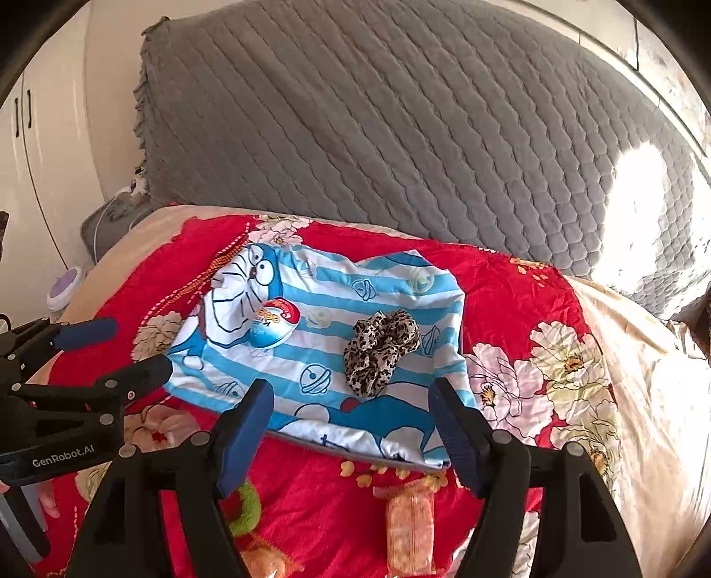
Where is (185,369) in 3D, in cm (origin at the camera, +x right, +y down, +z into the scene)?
(-17.6, 6.2, 24.4)

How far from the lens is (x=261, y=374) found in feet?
0.95

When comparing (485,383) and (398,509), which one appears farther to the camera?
(485,383)

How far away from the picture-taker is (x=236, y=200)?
57.0cm

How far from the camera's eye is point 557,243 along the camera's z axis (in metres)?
0.47

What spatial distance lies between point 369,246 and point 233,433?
40.4cm

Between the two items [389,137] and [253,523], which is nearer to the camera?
[253,523]

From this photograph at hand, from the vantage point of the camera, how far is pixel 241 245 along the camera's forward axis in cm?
43.5

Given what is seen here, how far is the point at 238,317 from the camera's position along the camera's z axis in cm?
33.6

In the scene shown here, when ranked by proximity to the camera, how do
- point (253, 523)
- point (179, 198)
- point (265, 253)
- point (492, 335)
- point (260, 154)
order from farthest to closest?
point (179, 198) > point (260, 154) > point (265, 253) > point (492, 335) > point (253, 523)

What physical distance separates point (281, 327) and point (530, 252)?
53.7 centimetres

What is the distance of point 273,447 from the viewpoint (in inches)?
9.26

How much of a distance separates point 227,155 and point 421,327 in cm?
55.0

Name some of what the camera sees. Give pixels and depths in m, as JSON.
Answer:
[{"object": "orange wrapped packet", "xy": [409, 529], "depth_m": 0.164}]

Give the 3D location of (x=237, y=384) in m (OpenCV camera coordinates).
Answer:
(-0.126, 0.081, 0.274)

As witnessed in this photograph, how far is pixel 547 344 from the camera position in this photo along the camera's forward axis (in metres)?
0.31

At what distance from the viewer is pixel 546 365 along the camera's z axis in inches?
11.15

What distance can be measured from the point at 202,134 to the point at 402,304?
592 millimetres
